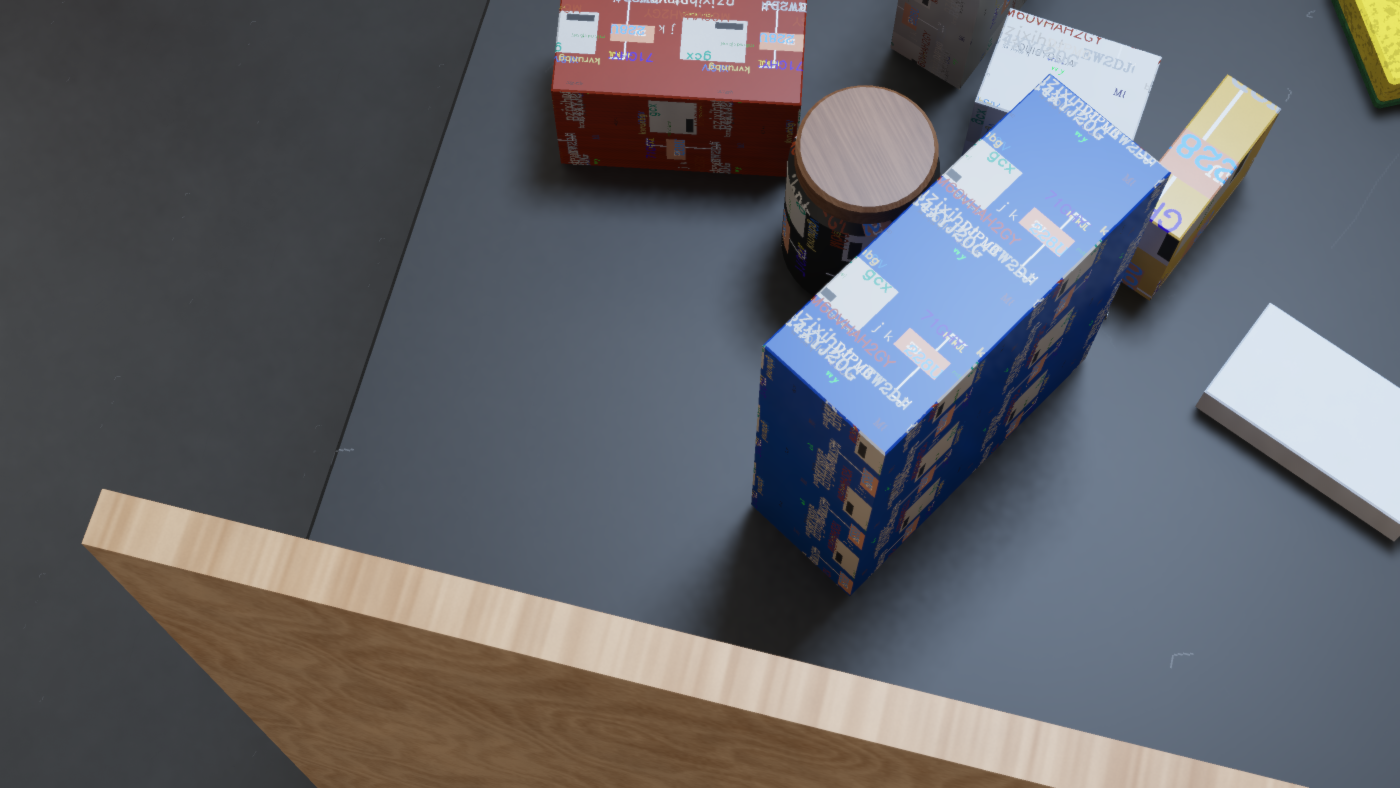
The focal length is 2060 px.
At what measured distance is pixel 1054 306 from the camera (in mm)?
795

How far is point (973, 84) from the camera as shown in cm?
101.5

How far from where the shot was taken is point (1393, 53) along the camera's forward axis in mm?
990

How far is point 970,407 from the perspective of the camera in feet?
2.661

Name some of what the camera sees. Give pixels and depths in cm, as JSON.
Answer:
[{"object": "box", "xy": [947, 331], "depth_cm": 76.0}]

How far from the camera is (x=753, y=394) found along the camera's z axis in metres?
0.956

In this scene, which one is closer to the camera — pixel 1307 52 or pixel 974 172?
pixel 974 172

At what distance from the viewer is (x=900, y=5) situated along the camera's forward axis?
0.983 metres

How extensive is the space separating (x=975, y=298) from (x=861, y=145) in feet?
0.476

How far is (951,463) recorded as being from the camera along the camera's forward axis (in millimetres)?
875

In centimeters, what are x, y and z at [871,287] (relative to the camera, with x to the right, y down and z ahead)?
(6.4, -4.0, 76.7)

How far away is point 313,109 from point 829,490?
119.7 centimetres

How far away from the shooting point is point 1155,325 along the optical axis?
0.968m

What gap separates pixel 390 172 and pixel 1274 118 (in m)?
1.100

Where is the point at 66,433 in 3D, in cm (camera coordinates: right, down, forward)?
(-55.2, 3.4, 179.5)

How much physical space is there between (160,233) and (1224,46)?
1.127 meters

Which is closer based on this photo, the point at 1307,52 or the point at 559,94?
the point at 559,94

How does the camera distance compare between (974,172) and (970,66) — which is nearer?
(974,172)
